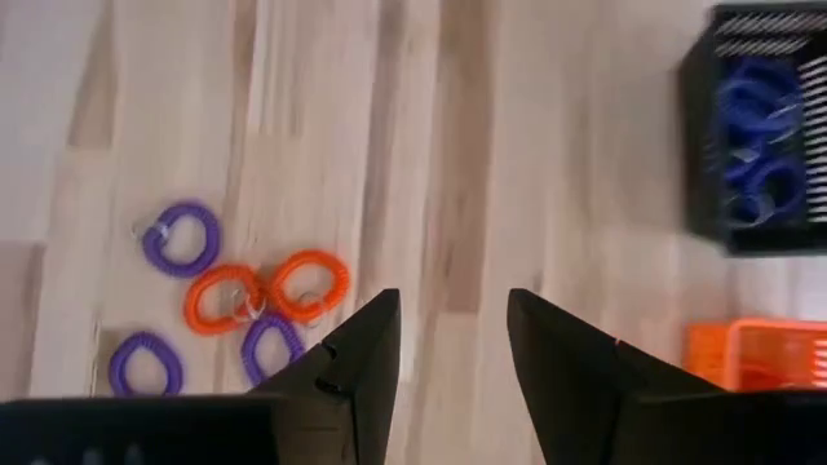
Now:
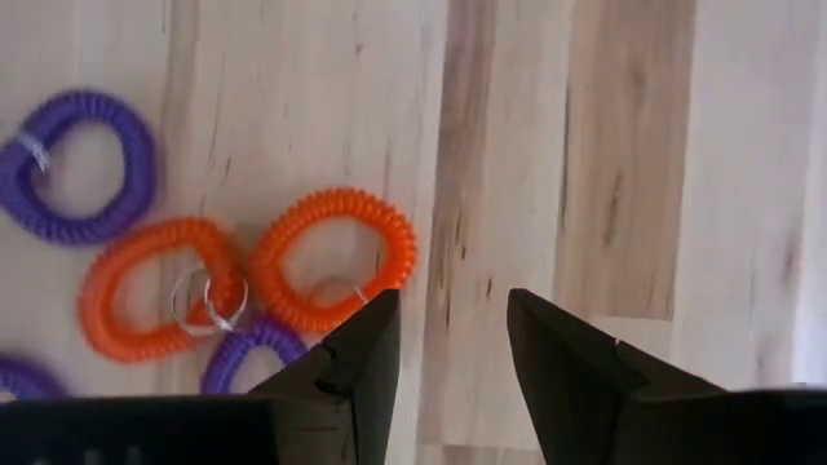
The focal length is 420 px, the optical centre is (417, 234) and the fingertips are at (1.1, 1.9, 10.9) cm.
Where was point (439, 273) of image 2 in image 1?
[361, 291]
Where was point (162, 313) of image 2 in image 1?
[222, 310]
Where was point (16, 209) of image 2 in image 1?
[152, 260]
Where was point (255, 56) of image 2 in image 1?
[270, 184]
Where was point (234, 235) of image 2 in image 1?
[259, 273]
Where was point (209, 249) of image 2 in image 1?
[247, 279]
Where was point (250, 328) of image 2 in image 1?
[266, 318]
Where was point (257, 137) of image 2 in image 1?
[271, 225]
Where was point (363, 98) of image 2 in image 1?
[323, 206]
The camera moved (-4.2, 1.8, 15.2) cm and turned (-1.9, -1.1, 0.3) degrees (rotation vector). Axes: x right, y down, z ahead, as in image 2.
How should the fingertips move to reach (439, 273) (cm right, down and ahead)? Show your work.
Same point in image 1: (361, 291)
Lens distortion: small
With the camera's turn undone = (361, 291) rotated by (1.9, 1.1, -0.3) degrees = (370, 277)
Shift in x = 370 − 439 = -69 px
Pixels from centre = 370 − 417 = -47 px
Depth = (focal length × move right − pixels from centre × move ahead) / shift = (420 × (-4.2) − (-47) × 15.2) / (-69) = (-1764 − (-714.4)) / (-69) = -1049.6 / (-69) = 15.2 cm
Right of the camera = (x − centre x) × depth / focal length = (439 − 417) × 15.2 / 420 = 0.8 cm
Down from the camera = (y − centre y) × depth / focal length = (273 − 234) × 15.2 / 420 = 1.4 cm
From the fingertips = (right, down, depth) − fingertips = (0.8, 1.4, 15.2) − (1.1, 1.9, 10.9) = (-0.3, -0.5, 4.3) cm
Would the fingertips close on that exact spot? no
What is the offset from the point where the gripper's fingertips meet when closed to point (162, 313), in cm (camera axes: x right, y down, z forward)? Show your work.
Same point in image 1: (222, 310)
Lens distortion: small
With the camera's turn undone = (222, 310) rotated by (1.9, 1.1, -0.3) degrees = (233, 296)
Shift in x = 233 − 162 = 71 px
Pixels from centre = 233 − 417 = -184 px
Depth = (focal length × move right − pixels from centre × move ahead) / shift = (420 × (-4.2) − (-184) × 15.2) / 71 = (-1764 − (-2796.8)) / 71 = 1032.8 / 71 = 14.5 cm
Right of the camera = (x − centre x) × depth / focal length = (162 − 417) × 14.5 / 420 = -8.8 cm
Down from the camera = (y − centre y) × depth / focal length = (313 − 234) × 14.5 / 420 = 2.7 cm
From the fingertips = (right, down, depth) − fingertips = (-8.8, 2.7, 14.5) − (1.1, 1.9, 10.9) = (-9.9, 0.8, 3.6) cm
Would the fingertips close on that exact spot? no
